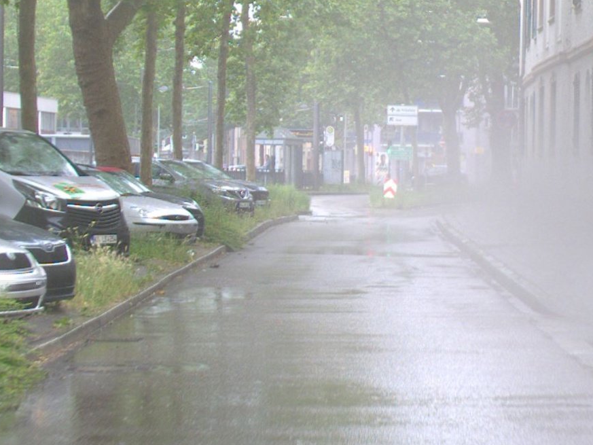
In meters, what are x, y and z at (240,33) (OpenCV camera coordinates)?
(-1.67, -5.65, 70.12)

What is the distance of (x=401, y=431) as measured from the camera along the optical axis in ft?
43.2

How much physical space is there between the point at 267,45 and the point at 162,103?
724 inches

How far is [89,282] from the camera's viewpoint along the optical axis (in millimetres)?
22438

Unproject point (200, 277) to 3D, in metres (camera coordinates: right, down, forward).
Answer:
(-1.30, 0.75, 31.77)

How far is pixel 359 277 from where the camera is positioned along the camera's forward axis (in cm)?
2773

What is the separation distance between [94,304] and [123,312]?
298 mm

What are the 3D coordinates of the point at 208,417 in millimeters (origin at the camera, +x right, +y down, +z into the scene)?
(-531, 1181, 14229)

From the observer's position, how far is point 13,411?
47.5ft

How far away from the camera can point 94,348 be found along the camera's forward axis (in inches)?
784

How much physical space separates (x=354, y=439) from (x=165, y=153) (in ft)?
133

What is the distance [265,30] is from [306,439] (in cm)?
5999

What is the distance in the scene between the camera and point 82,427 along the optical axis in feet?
44.3

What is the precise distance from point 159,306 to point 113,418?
12.1m

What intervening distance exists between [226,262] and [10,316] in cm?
2078

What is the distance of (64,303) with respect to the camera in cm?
1982

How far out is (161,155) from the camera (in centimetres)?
5345

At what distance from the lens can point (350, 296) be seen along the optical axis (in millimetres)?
27383
